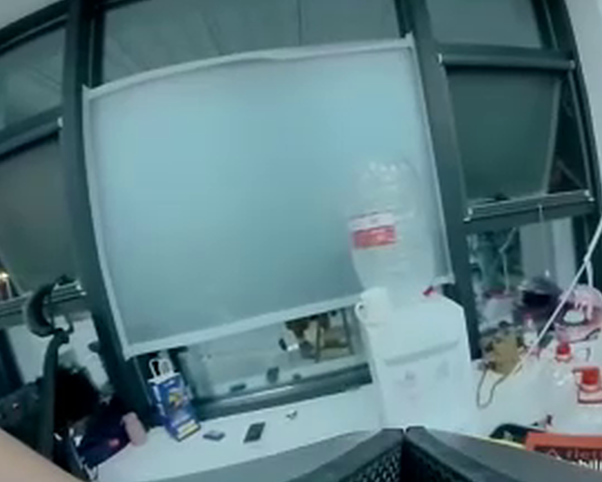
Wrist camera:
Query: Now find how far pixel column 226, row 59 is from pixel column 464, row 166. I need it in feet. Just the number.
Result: 4.2
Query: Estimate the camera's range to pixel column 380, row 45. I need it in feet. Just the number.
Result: 4.9
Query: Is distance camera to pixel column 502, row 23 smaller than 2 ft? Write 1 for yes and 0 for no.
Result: 0
